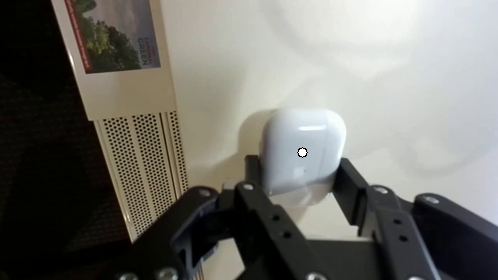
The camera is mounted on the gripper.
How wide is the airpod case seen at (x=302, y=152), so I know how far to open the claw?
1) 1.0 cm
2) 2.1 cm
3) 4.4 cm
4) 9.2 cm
3
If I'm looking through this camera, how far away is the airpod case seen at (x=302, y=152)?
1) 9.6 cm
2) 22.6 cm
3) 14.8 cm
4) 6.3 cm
3
